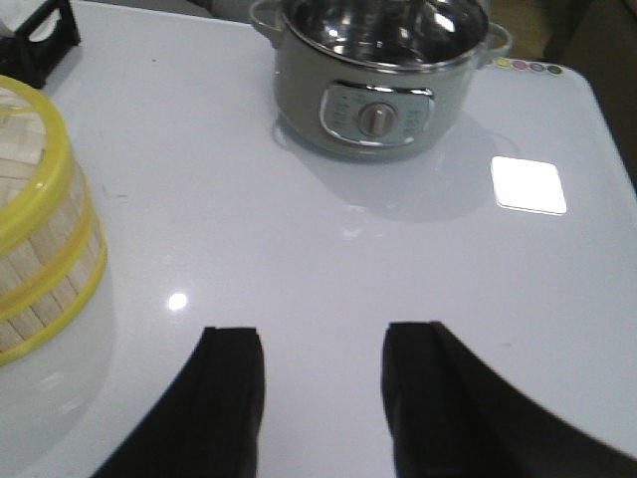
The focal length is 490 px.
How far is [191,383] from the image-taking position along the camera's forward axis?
0.09m

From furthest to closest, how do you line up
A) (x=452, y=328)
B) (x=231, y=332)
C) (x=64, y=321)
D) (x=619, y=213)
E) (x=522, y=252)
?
(x=619, y=213) → (x=522, y=252) → (x=452, y=328) → (x=64, y=321) → (x=231, y=332)

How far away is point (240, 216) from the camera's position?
1.748 ft

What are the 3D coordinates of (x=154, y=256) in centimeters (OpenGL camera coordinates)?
(-16.0, -2.9, -49.0)

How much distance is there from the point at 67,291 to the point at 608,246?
55.9 centimetres

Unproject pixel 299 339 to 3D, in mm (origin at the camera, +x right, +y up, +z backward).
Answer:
(-15, -102, -446)

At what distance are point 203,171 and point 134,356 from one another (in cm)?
23.0

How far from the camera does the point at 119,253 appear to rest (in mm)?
488

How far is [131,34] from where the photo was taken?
28.90 inches

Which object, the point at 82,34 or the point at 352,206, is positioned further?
the point at 82,34

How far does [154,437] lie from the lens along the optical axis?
0.255ft

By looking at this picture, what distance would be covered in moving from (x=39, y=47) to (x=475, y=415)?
2.327ft

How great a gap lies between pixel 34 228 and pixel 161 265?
140 mm

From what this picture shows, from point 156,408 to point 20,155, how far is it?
13.91 inches

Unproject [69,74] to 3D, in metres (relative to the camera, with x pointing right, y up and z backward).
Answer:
(-0.329, 0.205, -0.661)

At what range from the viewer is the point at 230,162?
1.915 feet

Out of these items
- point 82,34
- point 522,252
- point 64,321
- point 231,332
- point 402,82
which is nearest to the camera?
point 231,332

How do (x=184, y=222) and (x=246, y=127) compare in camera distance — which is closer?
(x=184, y=222)

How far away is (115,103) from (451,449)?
650 millimetres

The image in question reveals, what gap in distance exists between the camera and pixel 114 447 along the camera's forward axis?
376 mm

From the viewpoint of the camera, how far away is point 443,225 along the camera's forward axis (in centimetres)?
55.3

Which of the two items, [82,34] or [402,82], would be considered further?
[82,34]

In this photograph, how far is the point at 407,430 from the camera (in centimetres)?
8.5
